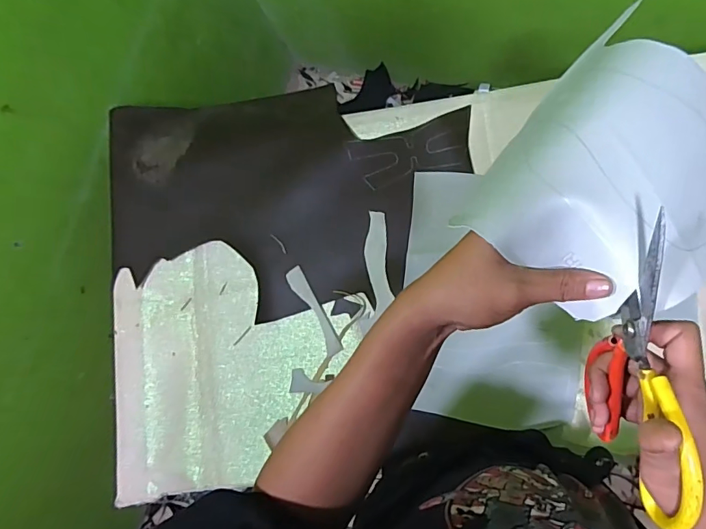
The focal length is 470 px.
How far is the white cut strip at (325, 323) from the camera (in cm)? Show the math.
Endpoints: (291, 269), (337, 353)
Real size ≈ 16.2 cm
Apparent size = √((337 − 291)² + (353 − 269)²) = 96 px
Distance = focal length × real size / apparent size = 470 × 16.2 / 96 = 79.3 cm
